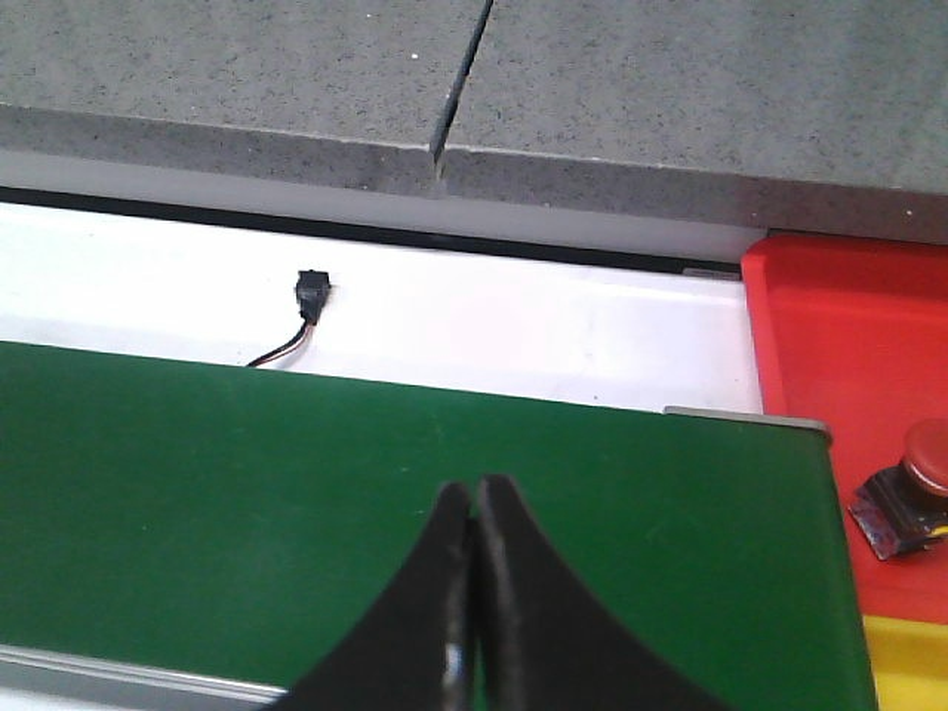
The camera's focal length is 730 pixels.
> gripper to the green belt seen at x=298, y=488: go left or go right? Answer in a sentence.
That's left.
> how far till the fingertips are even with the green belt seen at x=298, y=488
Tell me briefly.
About 19.0 cm, forward only.
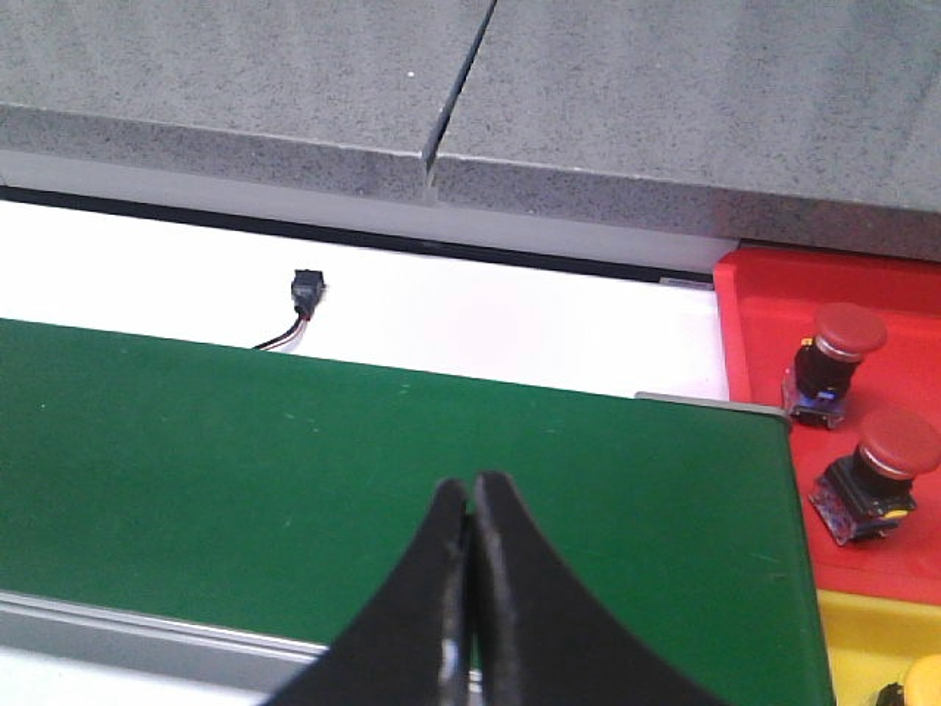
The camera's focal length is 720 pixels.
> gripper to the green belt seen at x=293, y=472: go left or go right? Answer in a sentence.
That's left.
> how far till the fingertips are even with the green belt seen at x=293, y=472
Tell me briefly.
About 20.2 cm, forward only.
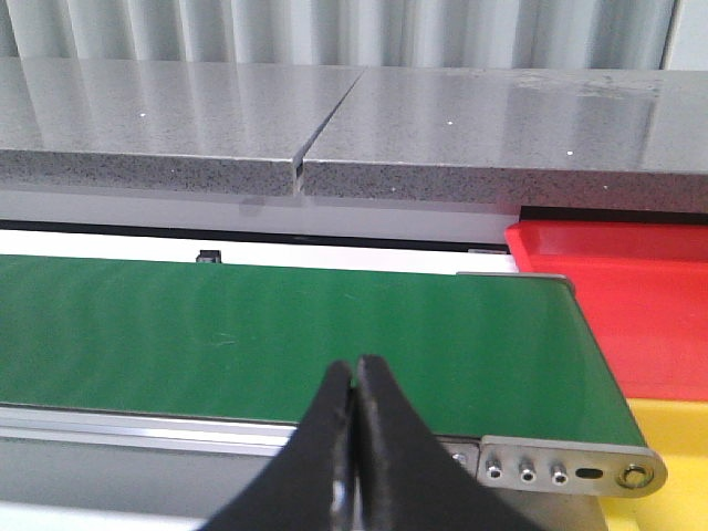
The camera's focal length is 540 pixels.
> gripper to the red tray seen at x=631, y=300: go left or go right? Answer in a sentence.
That's right.
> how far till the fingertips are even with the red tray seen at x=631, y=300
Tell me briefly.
About 34.1 cm, forward only.
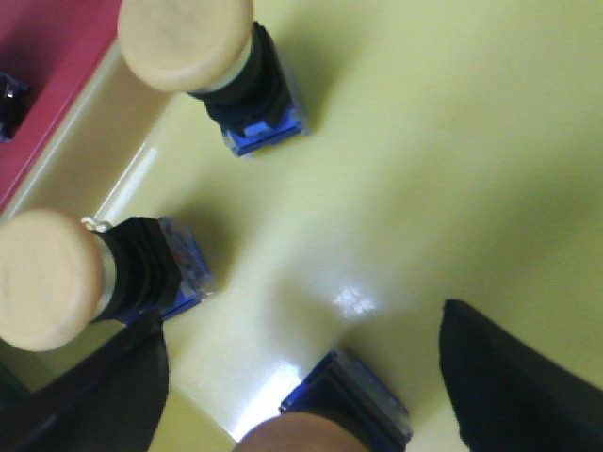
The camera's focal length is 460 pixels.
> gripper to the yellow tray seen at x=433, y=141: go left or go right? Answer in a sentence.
That's right.
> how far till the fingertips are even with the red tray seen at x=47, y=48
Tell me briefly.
About 14.3 cm, forward only.
